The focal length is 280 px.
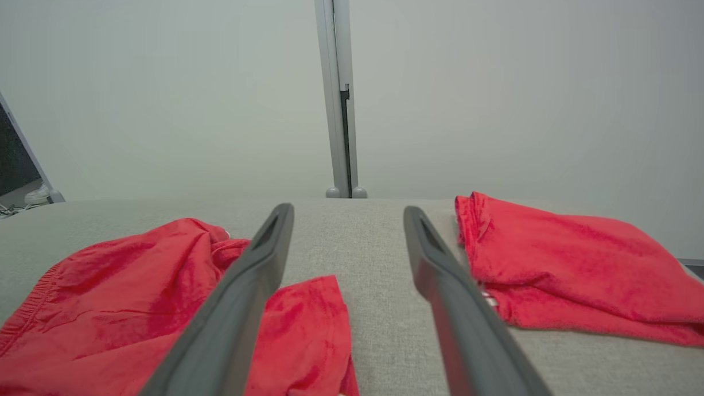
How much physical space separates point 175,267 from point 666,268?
44.8 cm

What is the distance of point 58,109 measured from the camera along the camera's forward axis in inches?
30.90

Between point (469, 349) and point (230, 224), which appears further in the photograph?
point (230, 224)

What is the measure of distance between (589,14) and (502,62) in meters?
0.170

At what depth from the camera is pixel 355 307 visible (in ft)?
0.829

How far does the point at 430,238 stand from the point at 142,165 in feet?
3.250

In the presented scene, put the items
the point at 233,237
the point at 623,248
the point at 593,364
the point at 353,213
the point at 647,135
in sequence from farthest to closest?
the point at 647,135 → the point at 353,213 → the point at 233,237 → the point at 623,248 → the point at 593,364

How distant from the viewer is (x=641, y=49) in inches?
20.63

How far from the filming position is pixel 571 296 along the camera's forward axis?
230mm

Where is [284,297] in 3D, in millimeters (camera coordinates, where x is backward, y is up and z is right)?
(-245, -86, -58)

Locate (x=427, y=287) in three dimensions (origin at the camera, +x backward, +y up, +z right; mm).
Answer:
(-85, -27, 23)

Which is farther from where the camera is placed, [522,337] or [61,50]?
[61,50]

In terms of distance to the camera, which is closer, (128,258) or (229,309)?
(229,309)

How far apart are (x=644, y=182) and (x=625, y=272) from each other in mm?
605

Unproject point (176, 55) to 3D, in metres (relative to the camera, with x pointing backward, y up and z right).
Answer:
(-0.665, 0.340, -0.420)

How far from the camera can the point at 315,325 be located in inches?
8.67

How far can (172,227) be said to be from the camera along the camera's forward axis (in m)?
0.304

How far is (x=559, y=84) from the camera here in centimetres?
57.8

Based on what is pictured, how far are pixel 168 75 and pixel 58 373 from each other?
0.714 metres

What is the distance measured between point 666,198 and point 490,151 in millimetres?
453

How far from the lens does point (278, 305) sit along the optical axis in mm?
238

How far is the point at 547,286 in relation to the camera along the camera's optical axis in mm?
237

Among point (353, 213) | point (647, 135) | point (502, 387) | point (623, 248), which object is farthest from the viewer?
point (647, 135)
